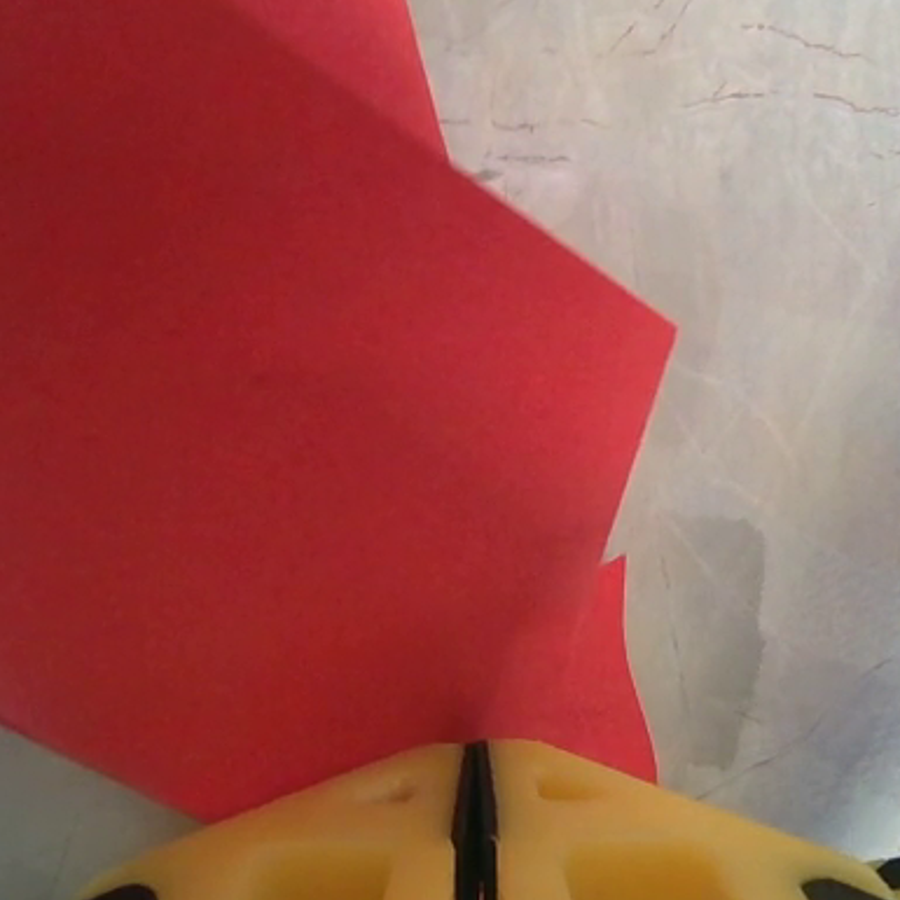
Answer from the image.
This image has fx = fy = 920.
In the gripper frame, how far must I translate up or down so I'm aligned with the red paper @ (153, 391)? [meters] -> 0.047 up
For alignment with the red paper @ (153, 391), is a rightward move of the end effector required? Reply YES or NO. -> NO
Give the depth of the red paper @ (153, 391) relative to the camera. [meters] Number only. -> 0.064
